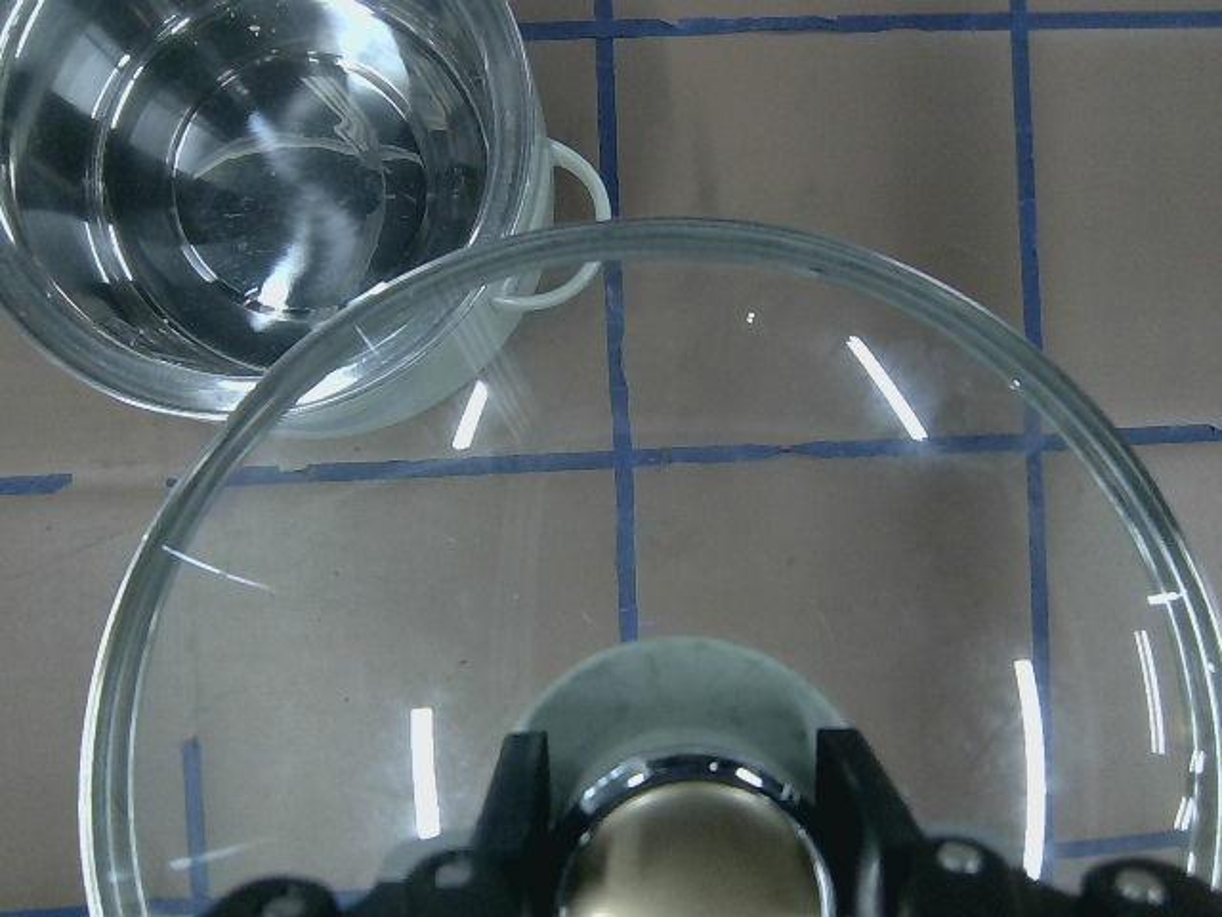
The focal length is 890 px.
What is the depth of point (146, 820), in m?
0.495
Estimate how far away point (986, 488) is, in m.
0.511
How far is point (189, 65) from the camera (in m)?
0.437
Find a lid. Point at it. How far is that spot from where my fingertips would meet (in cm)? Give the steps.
Where the fingertips would meet: pixel (680, 778), depth ≈ 16.0 cm
Lid: pixel (770, 444), depth ≈ 50.5 cm
Forward = object depth - fingertip depth = 50.5 - 16.0 = 34.5 cm
Right of the fingertips ≈ 7.7 cm
Down from the fingertips ≈ -6.6 cm
Distance = sqrt(forward^2 + right^2 + down^2) = sqrt(34.5^2 + 7.7^2 + (-6.6)^2) = 36.0 cm
